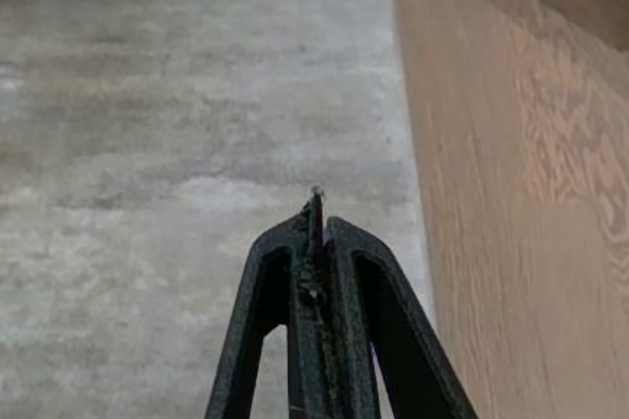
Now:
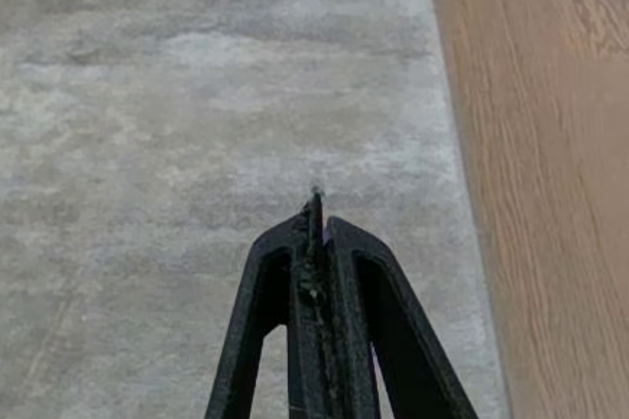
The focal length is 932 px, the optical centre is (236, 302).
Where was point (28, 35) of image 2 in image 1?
[58, 177]
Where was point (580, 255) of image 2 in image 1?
[532, 397]
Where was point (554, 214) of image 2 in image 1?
[511, 359]
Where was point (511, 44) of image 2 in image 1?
[480, 189]
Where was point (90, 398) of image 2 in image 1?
out of view
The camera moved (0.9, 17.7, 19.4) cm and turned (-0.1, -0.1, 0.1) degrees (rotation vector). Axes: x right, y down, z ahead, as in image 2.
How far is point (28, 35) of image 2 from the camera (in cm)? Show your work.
Match in image 1: (58, 177)
Lens distortion: small
Without the rotation = (58, 177) rotated by (0.1, 0.1, -0.1) degrees = (59, 176)
Disparity in y = 176 − 35 = 141 px
Pixels from centre = 176 − 302 = -126 px
Depth = (focal length × move down − pixels from centre × move ahead) ÷ disparity = (932 × 17.7 − (-126) × 19.4) ÷ 141 = (16496.4 − (-2444.4)) ÷ 141 = 18940.8 ÷ 141 = 134.3 cm
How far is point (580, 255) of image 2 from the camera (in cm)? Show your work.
Match in image 1: (532, 397)
Lens distortion: small
Without the rotation = (532, 397) rotated by (0.1, 0.1, -0.1) degrees = (534, 395)
Disparity in y = 395 − 255 = 140 px
Pixels from centre = 395 − 302 = 93 px
Depth = (focal length × move down − pixels from centre × move ahead) ÷ disparity = (932 × 17.7 − 93 × 19.4) ÷ 140 = (16496.4 − 1804.2) ÷ 140 = 14692.2 ÷ 140 = 104.9 cm
